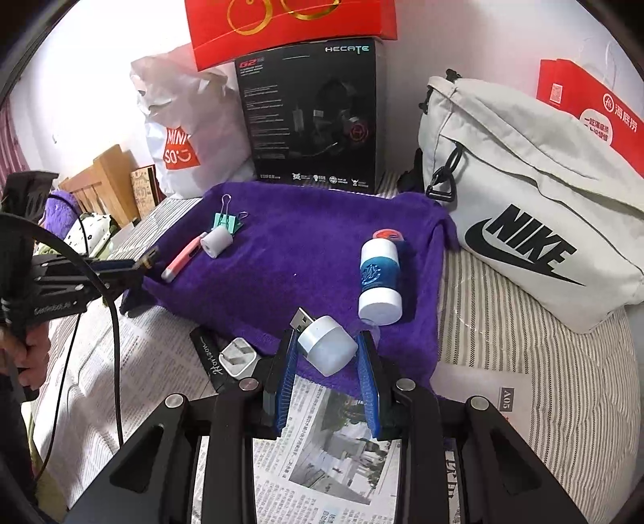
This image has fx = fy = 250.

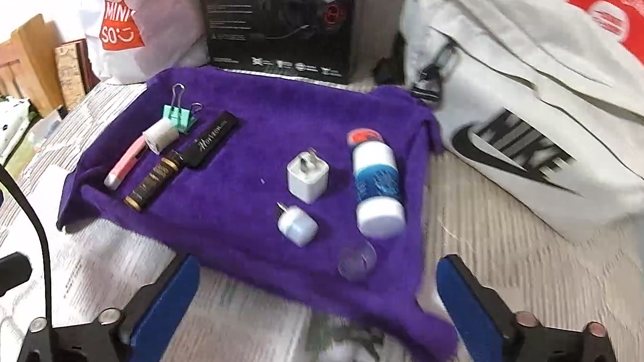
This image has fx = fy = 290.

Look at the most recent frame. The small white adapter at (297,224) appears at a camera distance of 214 mm.
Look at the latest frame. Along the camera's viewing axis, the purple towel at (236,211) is 244 mm out.
